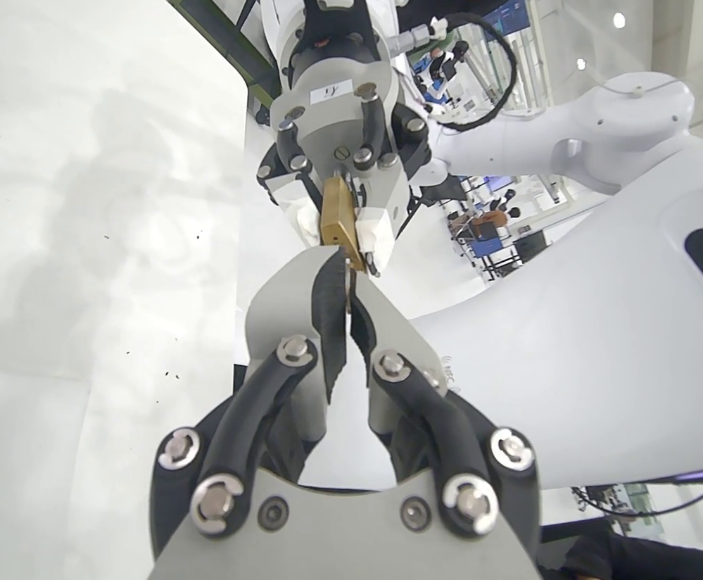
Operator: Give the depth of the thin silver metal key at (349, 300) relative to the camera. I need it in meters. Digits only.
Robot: 0.119
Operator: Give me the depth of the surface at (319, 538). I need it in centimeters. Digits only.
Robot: 5.6
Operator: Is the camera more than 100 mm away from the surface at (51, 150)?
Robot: yes
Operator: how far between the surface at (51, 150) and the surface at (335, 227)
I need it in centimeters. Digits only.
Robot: 29.1
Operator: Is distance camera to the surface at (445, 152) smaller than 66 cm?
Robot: yes
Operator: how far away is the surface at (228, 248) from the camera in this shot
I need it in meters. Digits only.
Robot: 0.397
